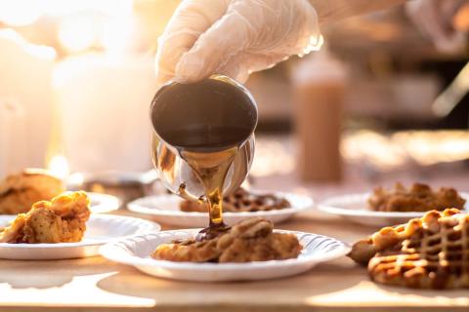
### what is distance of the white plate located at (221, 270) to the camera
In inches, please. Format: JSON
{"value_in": 39}

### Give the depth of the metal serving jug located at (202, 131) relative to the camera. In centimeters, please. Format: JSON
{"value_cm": 112}

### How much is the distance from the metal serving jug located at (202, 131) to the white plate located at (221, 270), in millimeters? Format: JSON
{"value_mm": 181}

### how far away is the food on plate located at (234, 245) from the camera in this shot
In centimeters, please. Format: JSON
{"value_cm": 102}

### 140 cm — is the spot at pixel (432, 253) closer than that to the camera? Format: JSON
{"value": true}

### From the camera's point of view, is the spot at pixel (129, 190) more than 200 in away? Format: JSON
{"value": false}

